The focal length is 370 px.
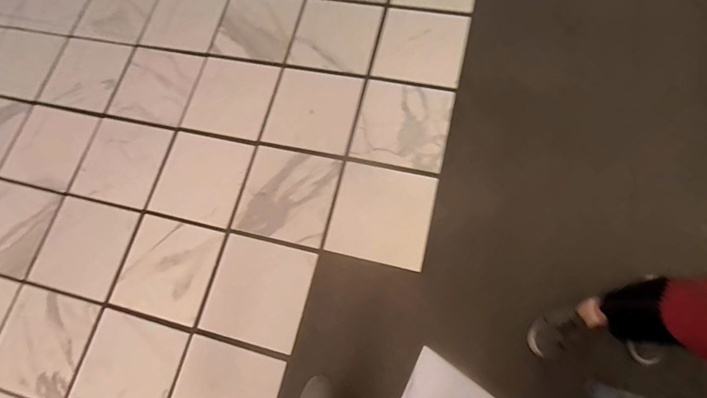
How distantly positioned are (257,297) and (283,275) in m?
0.106

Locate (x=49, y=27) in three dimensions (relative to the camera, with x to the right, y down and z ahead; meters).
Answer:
(-1.461, -0.824, 1.787)

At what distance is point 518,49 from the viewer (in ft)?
4.804

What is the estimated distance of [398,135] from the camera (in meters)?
1.254

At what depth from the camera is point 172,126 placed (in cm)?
139.6

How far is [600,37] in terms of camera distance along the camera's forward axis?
143.2 centimetres

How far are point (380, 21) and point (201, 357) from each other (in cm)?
134.6

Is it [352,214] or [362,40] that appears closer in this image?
[352,214]

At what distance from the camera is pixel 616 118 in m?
1.349

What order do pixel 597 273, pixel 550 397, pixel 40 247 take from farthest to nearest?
pixel 40 247, pixel 597 273, pixel 550 397

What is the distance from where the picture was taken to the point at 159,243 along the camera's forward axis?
1.230m

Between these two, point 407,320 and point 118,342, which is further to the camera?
point 118,342

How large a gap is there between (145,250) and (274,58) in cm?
81.9

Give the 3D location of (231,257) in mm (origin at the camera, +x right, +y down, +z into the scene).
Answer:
(-380, 181, 1160)

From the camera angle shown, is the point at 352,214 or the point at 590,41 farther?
the point at 590,41

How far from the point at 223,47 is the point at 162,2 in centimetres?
40.1

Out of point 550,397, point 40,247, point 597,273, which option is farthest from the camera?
point 40,247

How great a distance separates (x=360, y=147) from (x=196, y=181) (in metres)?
0.625

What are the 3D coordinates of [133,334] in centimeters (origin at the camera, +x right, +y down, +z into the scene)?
(-71.3, 44.1, 120.8)

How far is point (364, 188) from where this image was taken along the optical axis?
1.223 metres

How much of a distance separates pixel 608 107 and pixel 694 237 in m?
0.525

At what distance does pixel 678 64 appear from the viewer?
130.8 cm

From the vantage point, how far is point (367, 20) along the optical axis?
4.696 ft
